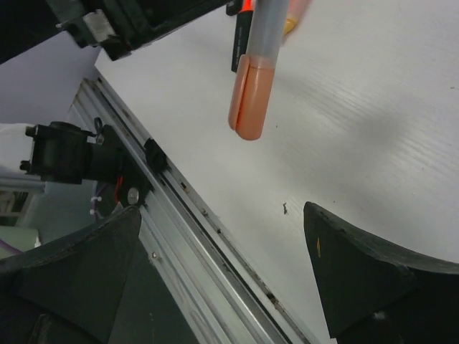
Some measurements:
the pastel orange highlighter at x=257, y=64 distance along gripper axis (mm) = 57
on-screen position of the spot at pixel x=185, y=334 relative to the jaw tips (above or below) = below
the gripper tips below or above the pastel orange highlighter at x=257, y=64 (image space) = below
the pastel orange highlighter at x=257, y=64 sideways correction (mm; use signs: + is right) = +19
